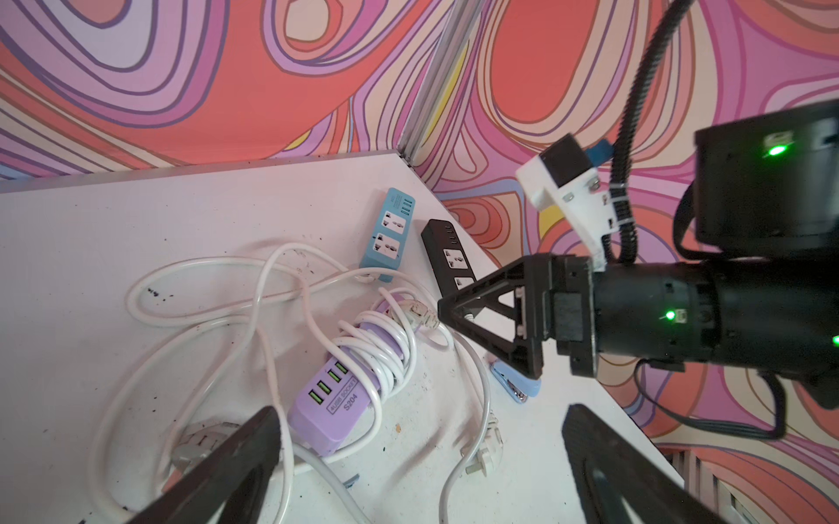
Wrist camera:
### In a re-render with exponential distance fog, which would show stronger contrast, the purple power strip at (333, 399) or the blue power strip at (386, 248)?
the purple power strip

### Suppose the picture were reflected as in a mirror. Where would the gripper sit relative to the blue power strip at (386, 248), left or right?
left

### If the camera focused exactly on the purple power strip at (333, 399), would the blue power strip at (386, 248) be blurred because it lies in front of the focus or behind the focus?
behind the focus

